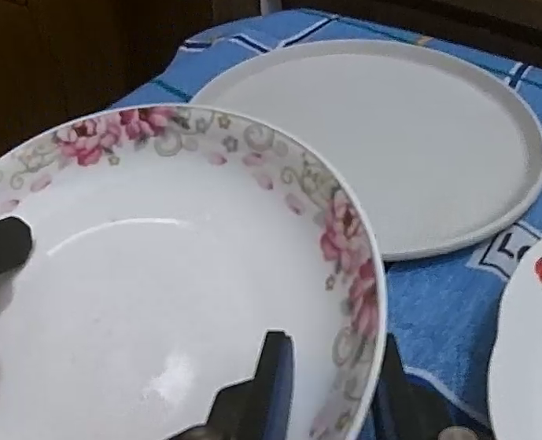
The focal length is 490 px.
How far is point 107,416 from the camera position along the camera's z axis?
0.444ft

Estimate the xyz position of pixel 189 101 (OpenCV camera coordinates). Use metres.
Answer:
(-0.053, -0.076, 0.302)

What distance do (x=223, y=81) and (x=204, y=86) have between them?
0.015 meters

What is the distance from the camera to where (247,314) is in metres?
0.148

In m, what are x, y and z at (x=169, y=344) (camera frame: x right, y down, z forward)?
(-0.033, 0.039, 0.147)

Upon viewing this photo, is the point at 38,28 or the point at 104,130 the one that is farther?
the point at 38,28

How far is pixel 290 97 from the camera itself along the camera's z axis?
290 mm

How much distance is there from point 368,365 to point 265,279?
0.055 metres

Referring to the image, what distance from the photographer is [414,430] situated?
8.0 cm

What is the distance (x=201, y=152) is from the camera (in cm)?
18.1

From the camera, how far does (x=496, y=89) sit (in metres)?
0.273

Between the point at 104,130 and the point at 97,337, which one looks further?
the point at 104,130

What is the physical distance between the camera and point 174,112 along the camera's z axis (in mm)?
182

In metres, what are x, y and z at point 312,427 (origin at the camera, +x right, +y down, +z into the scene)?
(0.010, 0.052, 0.113)

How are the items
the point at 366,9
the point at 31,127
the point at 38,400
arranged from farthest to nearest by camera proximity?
the point at 31,127, the point at 366,9, the point at 38,400

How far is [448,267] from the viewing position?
18.7cm

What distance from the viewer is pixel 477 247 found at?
7.54 inches

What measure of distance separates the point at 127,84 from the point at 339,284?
587 millimetres

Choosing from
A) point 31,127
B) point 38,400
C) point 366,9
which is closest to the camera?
point 38,400

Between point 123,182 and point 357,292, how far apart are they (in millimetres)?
109

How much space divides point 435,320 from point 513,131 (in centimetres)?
14.1

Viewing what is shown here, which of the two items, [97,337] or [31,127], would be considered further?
[31,127]

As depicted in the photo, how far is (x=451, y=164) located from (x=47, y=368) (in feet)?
0.677
